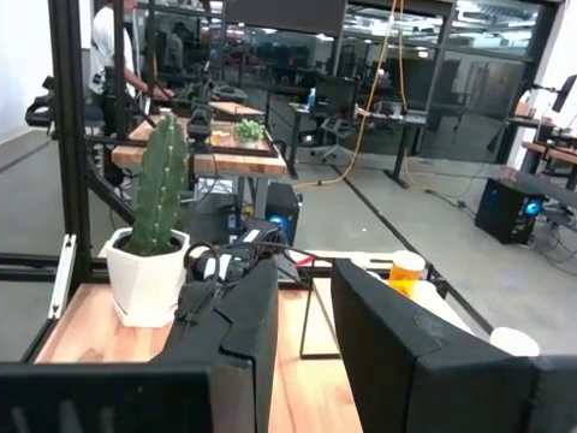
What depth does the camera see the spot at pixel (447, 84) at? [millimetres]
5116 millimetres.
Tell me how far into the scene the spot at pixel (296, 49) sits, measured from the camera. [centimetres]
483.2 centimetres.
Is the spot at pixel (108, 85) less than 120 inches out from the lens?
Yes.
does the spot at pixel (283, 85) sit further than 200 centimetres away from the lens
Yes.
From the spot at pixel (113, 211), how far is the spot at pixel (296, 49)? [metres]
4.594 metres.
